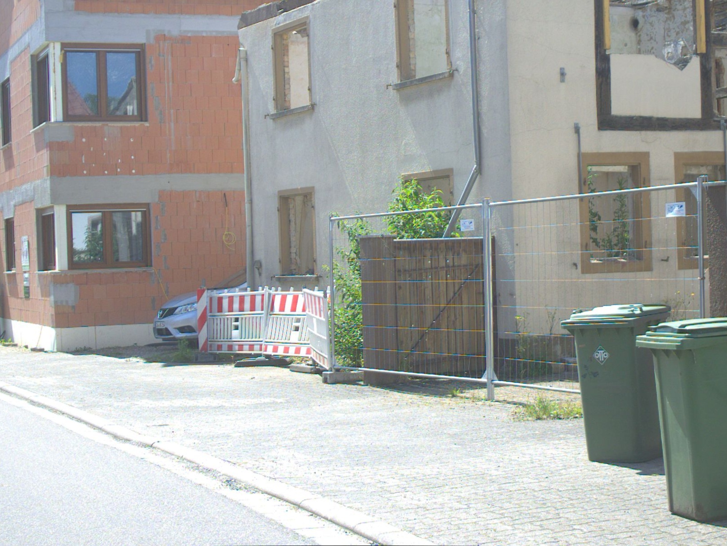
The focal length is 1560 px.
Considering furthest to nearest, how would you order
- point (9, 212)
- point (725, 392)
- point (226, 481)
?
1. point (9, 212)
2. point (226, 481)
3. point (725, 392)

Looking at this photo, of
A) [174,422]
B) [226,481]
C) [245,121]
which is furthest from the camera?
[245,121]

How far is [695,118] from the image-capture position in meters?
19.6

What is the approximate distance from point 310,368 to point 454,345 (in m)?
3.16

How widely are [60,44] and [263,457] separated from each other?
17.8 m

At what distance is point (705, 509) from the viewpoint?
28.0ft

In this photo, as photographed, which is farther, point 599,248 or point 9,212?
point 9,212

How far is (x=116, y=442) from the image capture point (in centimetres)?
1451

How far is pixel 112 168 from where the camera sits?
95.1 feet

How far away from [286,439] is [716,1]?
939 centimetres

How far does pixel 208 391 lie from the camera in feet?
62.0

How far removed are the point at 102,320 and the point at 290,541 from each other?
67.7 ft

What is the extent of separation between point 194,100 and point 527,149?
12307mm

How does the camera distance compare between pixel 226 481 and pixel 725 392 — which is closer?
pixel 725 392

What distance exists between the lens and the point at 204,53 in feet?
97.1

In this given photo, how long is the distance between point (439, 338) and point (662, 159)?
3.63 meters

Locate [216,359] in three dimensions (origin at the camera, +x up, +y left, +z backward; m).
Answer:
(-1.35, 2.32, -24.40)

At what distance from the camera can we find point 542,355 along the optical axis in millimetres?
18336

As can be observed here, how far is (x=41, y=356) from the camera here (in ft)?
91.4

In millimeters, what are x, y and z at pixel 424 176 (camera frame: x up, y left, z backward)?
(1274, -806, -20682)

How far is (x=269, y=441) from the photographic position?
13492mm

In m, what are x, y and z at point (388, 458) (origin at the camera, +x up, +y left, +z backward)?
(-1.42, -0.19, -12.00)

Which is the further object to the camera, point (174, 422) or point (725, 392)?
point (174, 422)
